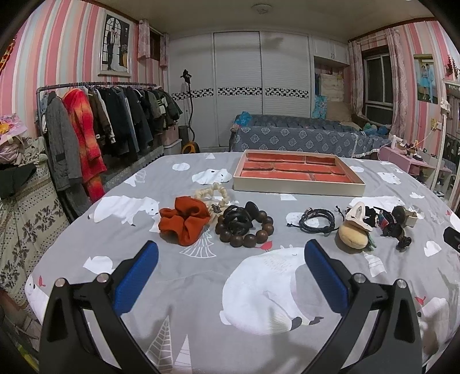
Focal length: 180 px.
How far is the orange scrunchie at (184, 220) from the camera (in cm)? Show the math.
Real span ~ 6.4 cm
Edges: (173, 232), (196, 198)
Apparent span = sqrt((196 - 173)**2 + (232 - 198)**2) = 41 px
Depth = focal length * real span / apparent span = 180 * 6.4 / 41 = 28.1 cm
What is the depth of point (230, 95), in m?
3.15
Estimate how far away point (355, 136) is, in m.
1.43
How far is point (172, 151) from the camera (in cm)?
284.6
